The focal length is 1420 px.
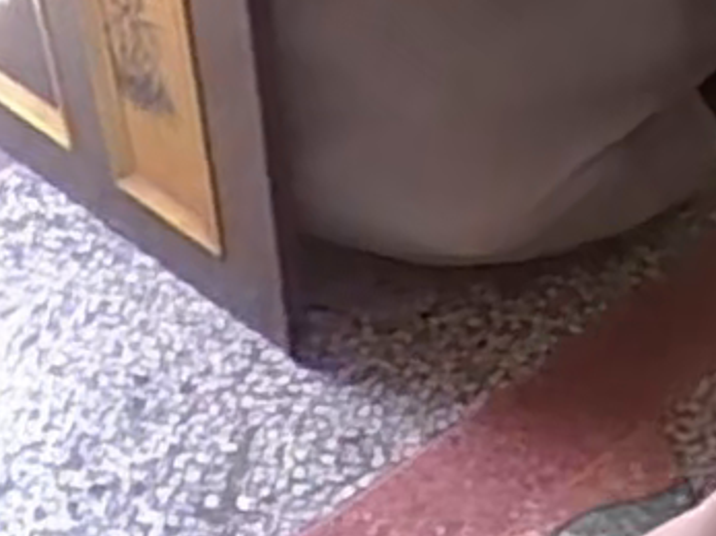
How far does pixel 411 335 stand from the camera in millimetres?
1828

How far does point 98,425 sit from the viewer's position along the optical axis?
5.657ft

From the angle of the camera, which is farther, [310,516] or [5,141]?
[5,141]

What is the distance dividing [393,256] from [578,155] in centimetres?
27.5

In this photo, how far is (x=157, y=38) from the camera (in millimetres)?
1642

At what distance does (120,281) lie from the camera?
6.274 feet

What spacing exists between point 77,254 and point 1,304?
0.415ft

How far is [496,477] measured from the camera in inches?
64.57

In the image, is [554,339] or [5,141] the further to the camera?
[5,141]

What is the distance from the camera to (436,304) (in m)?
1.855

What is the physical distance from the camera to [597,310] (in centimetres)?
188.1

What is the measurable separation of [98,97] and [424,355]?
1.735 ft

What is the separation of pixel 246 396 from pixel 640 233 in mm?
607

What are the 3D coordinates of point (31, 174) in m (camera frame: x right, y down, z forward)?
(-0.462, -0.135, 2.039)

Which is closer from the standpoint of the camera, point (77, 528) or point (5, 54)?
point (77, 528)

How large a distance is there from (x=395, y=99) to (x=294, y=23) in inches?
6.17

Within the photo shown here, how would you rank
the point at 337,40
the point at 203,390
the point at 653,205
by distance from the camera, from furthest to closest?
the point at 653,205
the point at 203,390
the point at 337,40

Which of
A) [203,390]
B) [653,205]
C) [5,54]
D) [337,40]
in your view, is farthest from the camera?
[5,54]

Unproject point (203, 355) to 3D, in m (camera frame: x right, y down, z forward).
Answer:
(-0.193, 0.109, 1.808)

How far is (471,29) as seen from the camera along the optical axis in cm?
159.3

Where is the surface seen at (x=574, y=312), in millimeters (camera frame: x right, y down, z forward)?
(285, 58, 1858)

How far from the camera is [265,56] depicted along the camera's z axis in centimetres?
160.7

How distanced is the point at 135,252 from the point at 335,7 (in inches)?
21.43
